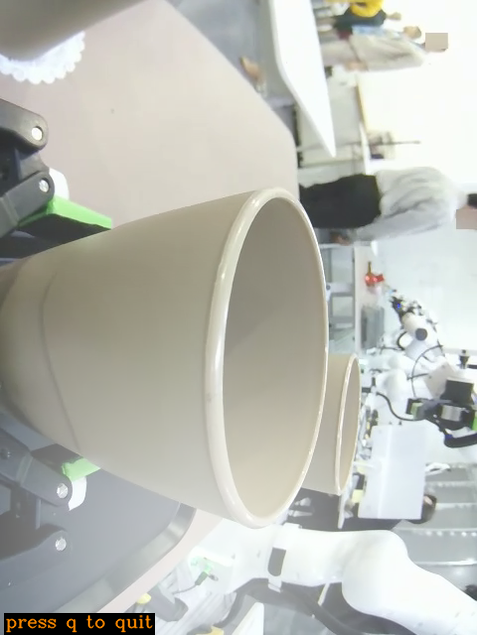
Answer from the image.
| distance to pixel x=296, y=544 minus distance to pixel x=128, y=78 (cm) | 28.1 |
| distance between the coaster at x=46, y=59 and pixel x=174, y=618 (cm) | 73.3 |
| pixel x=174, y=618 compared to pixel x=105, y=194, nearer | pixel x=105, y=194 |
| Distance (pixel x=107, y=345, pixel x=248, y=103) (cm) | 51.1 |
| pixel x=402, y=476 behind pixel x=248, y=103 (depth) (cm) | 130.5 |
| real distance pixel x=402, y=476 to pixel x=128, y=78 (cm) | 216.2 |
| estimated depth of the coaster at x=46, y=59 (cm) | 17.1 |
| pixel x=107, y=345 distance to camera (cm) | 6.4 |
